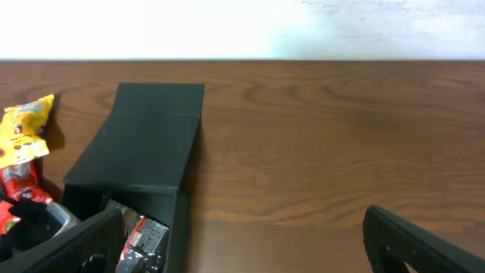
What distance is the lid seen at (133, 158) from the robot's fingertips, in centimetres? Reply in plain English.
From the fingertips, the distance to the lid seen at (133, 158) comes to 39.6 centimetres.
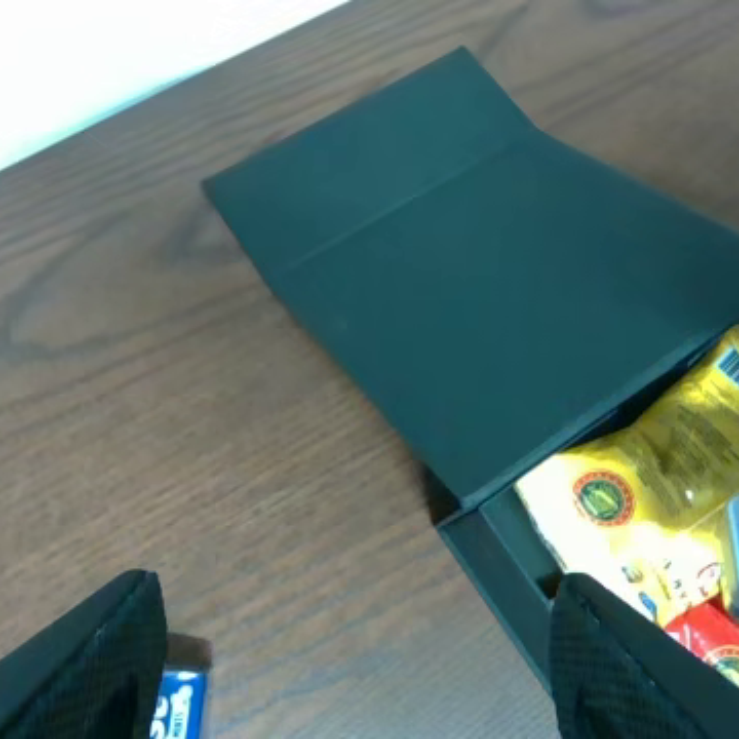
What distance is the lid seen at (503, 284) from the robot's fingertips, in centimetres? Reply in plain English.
From the fingertips, the distance to the lid seen at (503, 284) comes to 27.1 centimetres.
